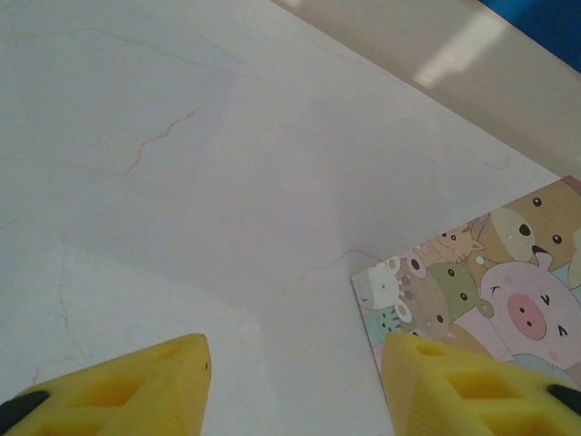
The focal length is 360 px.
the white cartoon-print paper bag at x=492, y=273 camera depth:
22.2 cm
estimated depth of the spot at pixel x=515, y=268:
20.9 cm
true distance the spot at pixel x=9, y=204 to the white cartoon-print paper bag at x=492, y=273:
33.5 cm
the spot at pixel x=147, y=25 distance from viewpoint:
37.1 cm
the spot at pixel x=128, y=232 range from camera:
28.7 cm
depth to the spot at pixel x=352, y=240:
37.5 cm
